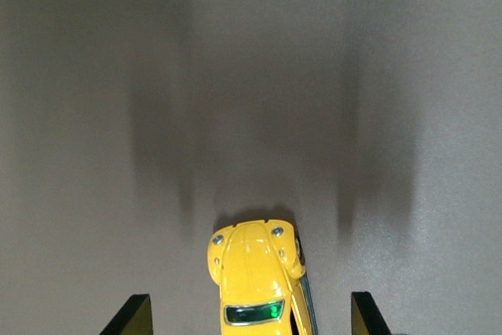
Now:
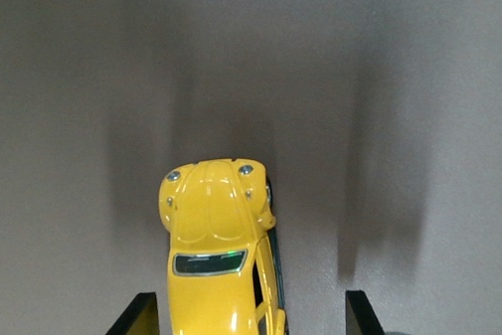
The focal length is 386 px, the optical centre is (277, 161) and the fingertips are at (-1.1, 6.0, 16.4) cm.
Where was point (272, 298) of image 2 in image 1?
out of view
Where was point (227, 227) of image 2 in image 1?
[266, 282]
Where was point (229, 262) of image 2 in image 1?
[270, 311]
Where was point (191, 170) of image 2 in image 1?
[232, 233]
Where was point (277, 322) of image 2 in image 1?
out of view
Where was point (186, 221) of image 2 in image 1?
[232, 278]
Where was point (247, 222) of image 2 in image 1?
[282, 277]
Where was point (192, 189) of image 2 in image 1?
[234, 250]
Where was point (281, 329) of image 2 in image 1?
out of view
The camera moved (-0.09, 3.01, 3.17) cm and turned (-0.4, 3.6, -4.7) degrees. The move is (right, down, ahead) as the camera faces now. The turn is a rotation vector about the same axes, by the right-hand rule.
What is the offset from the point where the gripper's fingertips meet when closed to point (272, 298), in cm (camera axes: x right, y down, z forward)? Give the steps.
Same point in image 1: out of view, so can't triangulate
Depth ≈ 15.7 cm
Right of the camera = (x - centre x) × depth / focal length = (272 - 277) × 15.7 / 386 = -0.2 cm
Down from the camera = (y - centre y) × depth / focal length = (298 - 161) × 15.7 / 386 = 5.6 cm
Offset = (right, down, depth) - fingertips = (-0.2, 5.6, 15.7) - (-1.1, 6.0, 16.4) = (0.9, -0.4, -0.7) cm
Would closing now pinch that exact spot? yes
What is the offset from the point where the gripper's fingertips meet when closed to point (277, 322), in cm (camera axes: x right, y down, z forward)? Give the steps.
Same point in image 1: out of view, so can't triangulate
Depth ≈ 16.1 cm
Right of the camera = (x - centre x) × depth / focal length = (277 - 277) × 16.1 / 386 = 0.0 cm
Down from the camera = (y - centre y) × depth / focal length = (322 - 161) × 16.1 / 386 = 6.7 cm
Offset = (right, down, depth) - fingertips = (0.0, 6.7, 16.1) - (-1.1, 6.0, 16.4) = (1.1, 0.7, -0.3) cm
Would closing now pinch that exact spot? yes
